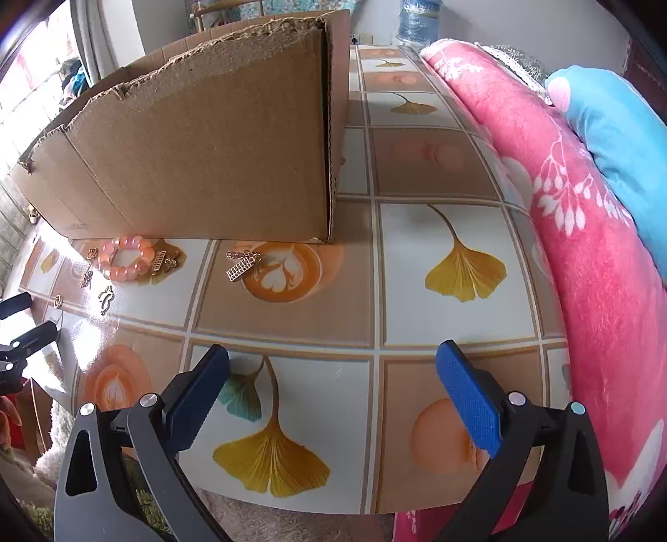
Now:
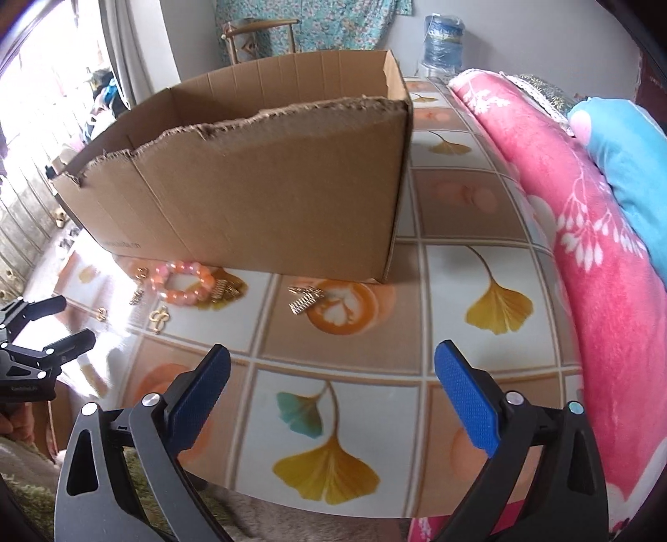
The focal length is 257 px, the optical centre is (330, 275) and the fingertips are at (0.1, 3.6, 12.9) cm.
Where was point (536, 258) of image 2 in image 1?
[509, 217]
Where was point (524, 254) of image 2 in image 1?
[494, 212]
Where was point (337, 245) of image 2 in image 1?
[267, 198]
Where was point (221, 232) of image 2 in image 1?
[152, 198]
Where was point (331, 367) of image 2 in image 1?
[270, 340]
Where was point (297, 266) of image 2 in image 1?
[233, 229]
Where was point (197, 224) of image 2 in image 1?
[129, 192]
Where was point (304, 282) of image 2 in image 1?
[242, 246]
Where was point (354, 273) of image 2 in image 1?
[294, 232]
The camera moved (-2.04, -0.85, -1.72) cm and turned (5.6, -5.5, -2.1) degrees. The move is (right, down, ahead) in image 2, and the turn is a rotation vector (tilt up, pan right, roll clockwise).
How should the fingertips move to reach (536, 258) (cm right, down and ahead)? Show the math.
In image 1: (509, 217)
Lens distortion: too large to triangulate
Estimated depth ≈ 15.2 cm
Right of the camera ≈ 16.0 cm
Down from the camera ≈ -1.3 cm
Offset = (right, down, depth) - fingertips = (16.0, -1.3, 15.2) - (0.1, 3.6, 12.9) = (15.9, -4.9, 2.3) cm
Would closing now pinch that exact spot? no
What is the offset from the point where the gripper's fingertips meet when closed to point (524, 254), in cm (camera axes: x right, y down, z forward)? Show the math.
In image 1: (494, 212)
Lens distortion: too large to triangulate
Estimated depth ≈ 15.6 cm
Right of the camera ≈ 14.9 cm
Down from the camera ≈ -1.7 cm
Offset = (right, down, depth) - fingertips = (14.9, -1.7, 15.6) - (0.1, 3.6, 12.9) = (14.8, -5.3, 2.7) cm
Would closing now pinch that exact spot? no
